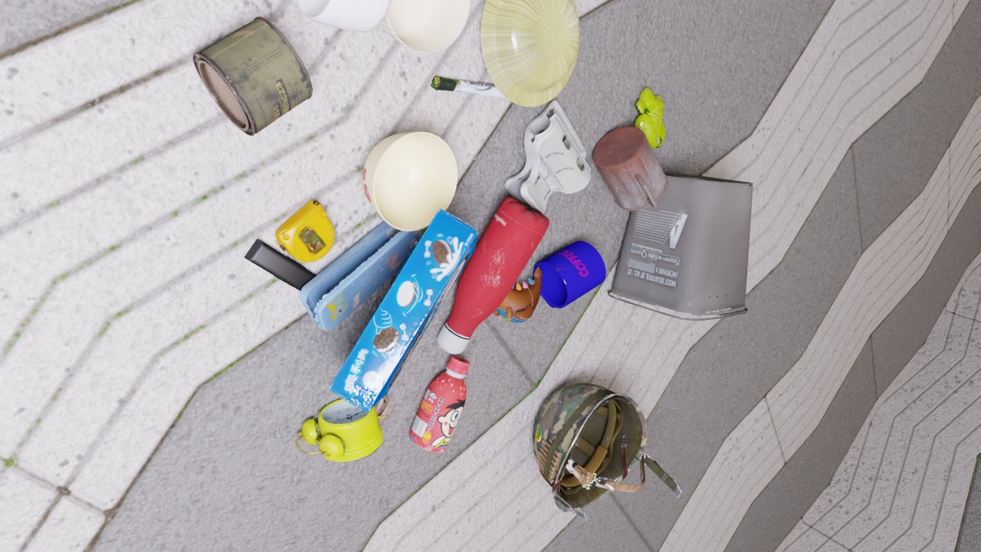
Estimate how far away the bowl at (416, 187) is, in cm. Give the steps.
Edge pixels: (410, 132), (410, 231)
Physical size ≈ 11.9 cm
Size in pixels = 231 − 132 = 99 px
Focal length ≈ 700 px
Depth = focal length × physical size ÷ size in pixels = 700 × 11.9 ÷ 99 = 84.1 cm
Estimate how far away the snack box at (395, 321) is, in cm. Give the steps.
Edge pixels: (461, 219), (347, 402)
Physical size ≈ 26.4 cm
Size in pixels = √((461 − 347)² + (402 − 219)²) = 216 px
Depth = focal length × physical size ÷ size in pixels = 700 × 26.4 ÷ 216 = 85.6 cm
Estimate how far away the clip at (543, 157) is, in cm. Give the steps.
Edge pixels: (535, 117), (579, 191)
Physical size ≈ 12.5 cm
Size in pixels = √((579 − 535)² + (191 − 117)²) = 86 px
Depth = focal length × physical size ÷ size in pixels = 700 × 12.5 ÷ 86 = 101.7 cm
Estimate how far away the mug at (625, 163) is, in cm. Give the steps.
Edge pixels: (611, 129), (655, 206)
Physical size ≈ 13.7 cm
Size in pixels = √((655 − 611)² + (206 − 129)²) = 89 px
Depth = focal length × physical size ÷ size in pixels = 700 × 13.7 ÷ 89 = 107.8 cm
